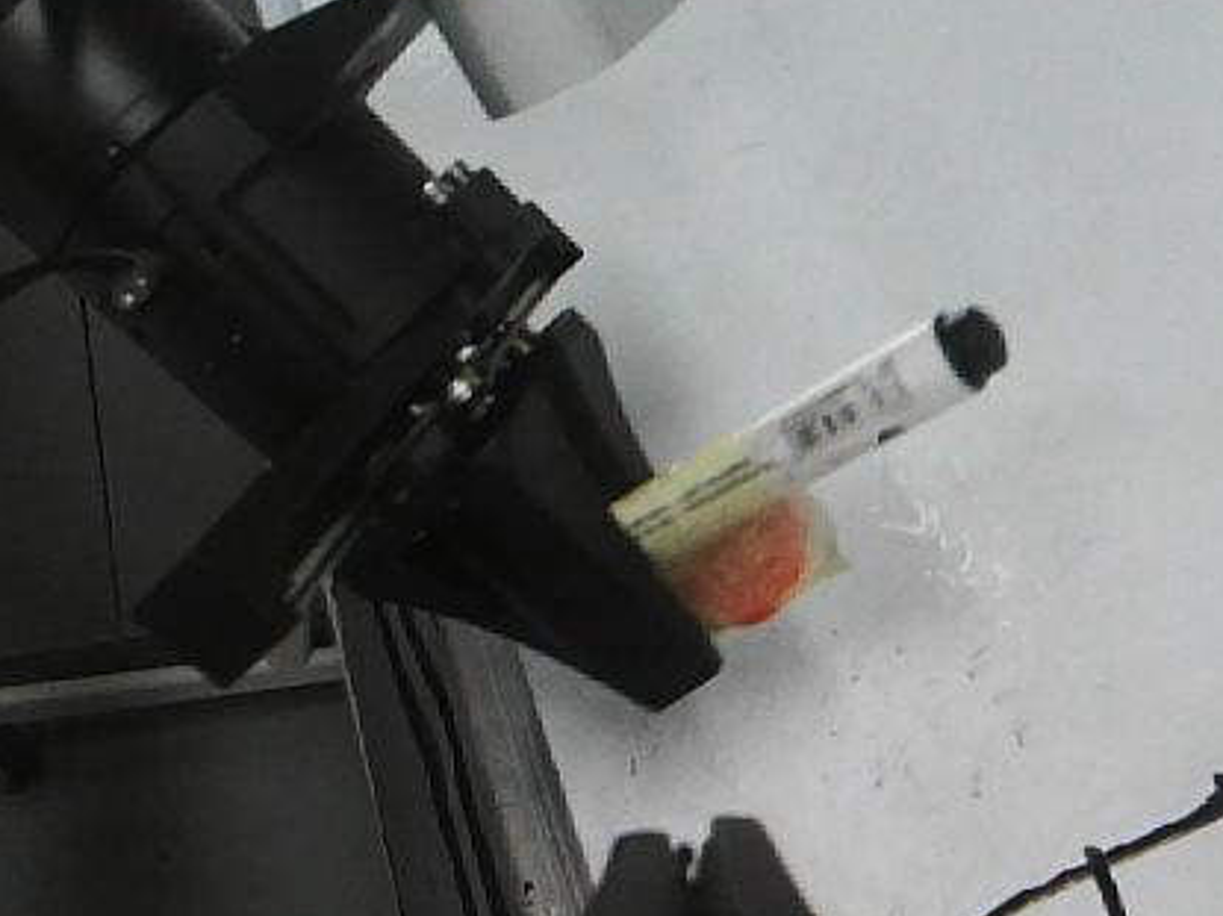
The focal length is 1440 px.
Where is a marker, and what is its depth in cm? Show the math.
Pixel: (947, 354)
Edges: (637, 539), (998, 328)
Apparent size = √((998 − 637)² + (539 − 328)²) = 418 px
True size ≈ 8.0 cm
Distance = focal length × true size ÷ apparent size = 1440 × 8.0 ÷ 418 = 27.6 cm
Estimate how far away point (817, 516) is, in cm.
28.9
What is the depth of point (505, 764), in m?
0.376
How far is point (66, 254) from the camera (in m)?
0.254
